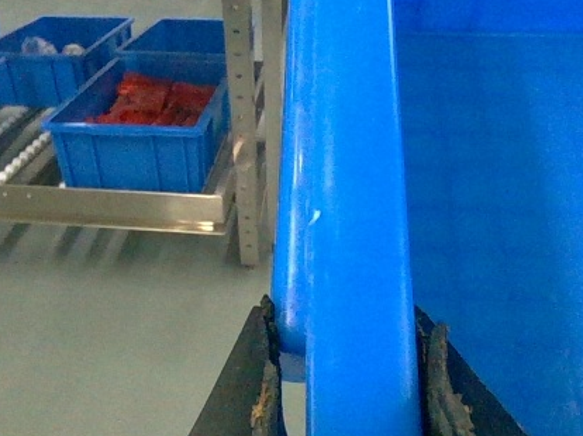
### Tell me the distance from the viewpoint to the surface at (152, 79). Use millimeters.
1467 millimeters

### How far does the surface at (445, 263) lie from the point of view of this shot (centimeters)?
25 centimeters

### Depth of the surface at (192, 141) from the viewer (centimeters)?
112 centimeters

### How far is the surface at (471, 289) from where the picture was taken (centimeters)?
24 centimeters

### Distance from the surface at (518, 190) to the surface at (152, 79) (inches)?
52 inches

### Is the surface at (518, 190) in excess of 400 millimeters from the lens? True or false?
False

